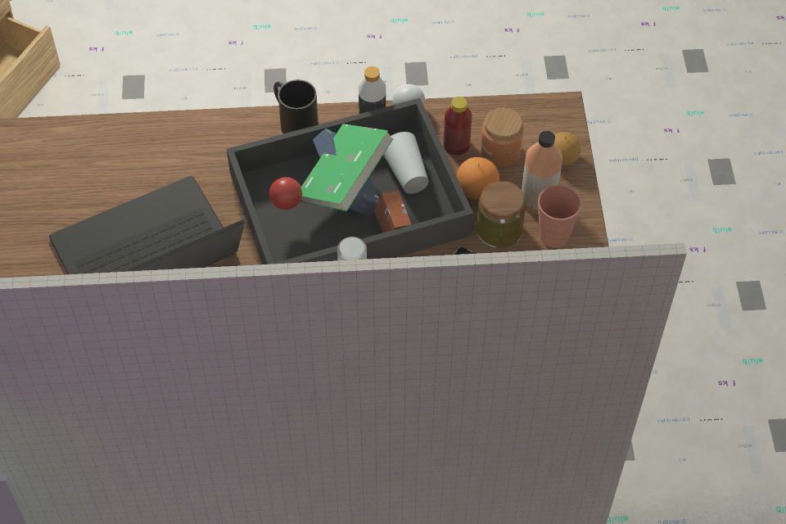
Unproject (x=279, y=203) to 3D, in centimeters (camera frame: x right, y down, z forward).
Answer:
(-21.4, -11.0, 277.9)

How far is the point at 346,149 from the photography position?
2.833m

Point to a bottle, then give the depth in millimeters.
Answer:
(457,127), 2886 millimeters

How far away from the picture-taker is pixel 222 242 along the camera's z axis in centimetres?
269.6

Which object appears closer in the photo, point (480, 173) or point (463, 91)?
point (480, 173)

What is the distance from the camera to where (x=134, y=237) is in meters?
2.827

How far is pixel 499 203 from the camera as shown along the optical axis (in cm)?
276.0

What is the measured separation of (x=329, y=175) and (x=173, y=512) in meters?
0.733

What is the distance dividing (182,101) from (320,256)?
1398mm

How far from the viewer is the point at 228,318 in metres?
2.322

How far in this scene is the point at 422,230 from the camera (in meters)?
2.776

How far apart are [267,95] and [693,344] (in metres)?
1.323

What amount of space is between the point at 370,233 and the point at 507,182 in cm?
28.2

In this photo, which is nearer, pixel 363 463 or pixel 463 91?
pixel 363 463

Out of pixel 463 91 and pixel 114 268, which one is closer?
pixel 114 268

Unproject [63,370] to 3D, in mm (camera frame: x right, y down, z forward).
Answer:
(-541, 178, 2423)

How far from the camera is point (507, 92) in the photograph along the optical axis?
4012 millimetres

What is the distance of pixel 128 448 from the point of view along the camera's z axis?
2.664 m
